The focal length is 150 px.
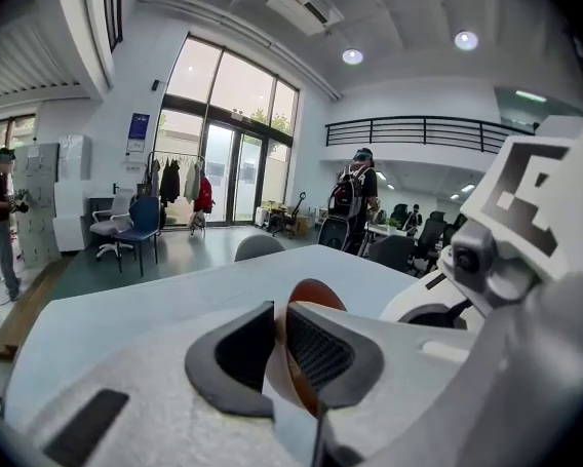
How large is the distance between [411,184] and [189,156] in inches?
227.33

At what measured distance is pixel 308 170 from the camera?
4476mm

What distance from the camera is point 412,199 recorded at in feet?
13.003

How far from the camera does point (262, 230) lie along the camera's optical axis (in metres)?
3.776

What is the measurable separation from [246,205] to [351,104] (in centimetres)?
469.9

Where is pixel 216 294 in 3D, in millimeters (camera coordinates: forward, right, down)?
(359, -191, 158)

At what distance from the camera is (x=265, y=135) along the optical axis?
364.9 centimetres

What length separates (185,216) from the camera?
278.1cm

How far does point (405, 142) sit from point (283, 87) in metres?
3.867

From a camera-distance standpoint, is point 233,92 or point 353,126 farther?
point 353,126

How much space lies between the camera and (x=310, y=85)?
380.4cm

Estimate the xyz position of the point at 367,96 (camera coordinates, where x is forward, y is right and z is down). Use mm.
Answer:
(3570, 2471, -4182)

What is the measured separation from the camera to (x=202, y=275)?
41.6cm

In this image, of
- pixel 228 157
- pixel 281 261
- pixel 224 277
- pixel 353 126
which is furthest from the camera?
pixel 353 126

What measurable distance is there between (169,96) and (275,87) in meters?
2.938

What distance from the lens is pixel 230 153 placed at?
10.593 ft

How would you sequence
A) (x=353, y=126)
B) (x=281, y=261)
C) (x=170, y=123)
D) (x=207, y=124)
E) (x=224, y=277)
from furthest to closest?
(x=353, y=126) > (x=207, y=124) > (x=170, y=123) > (x=281, y=261) > (x=224, y=277)

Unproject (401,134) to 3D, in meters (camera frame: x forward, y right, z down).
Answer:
(3.344, 3.105, -2.658)

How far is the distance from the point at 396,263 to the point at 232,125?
4000 mm

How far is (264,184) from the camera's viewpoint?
158.44 inches

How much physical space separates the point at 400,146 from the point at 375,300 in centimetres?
480.4

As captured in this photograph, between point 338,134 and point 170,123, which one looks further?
point 338,134

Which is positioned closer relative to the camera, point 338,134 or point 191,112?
point 191,112
